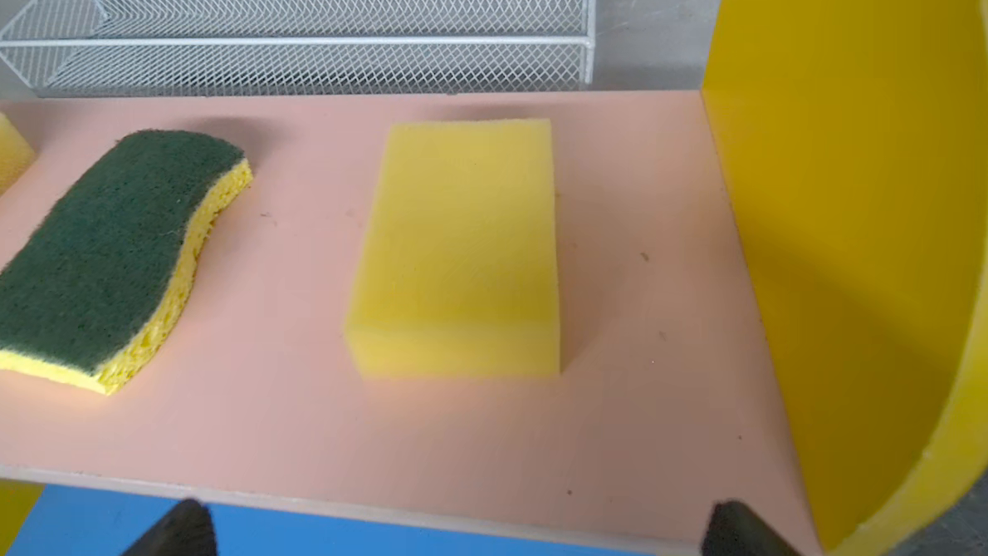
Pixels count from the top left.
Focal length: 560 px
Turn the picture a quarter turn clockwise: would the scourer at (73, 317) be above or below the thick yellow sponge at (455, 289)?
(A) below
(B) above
B
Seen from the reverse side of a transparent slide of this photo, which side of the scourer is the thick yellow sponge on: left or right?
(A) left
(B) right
A
